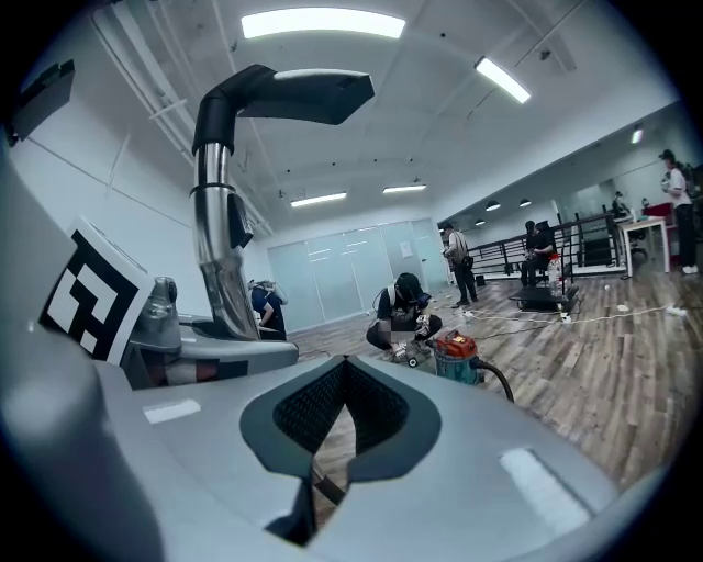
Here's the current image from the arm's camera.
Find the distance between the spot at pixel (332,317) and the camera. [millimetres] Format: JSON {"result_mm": 4214}
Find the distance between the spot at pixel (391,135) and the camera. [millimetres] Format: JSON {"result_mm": 2781}
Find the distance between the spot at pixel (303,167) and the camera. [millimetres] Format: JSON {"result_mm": 3200}
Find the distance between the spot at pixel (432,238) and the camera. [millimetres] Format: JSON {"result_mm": 4888}
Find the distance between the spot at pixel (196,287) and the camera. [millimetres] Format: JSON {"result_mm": 1545}
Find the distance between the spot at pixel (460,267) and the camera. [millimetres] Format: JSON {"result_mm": 2751}
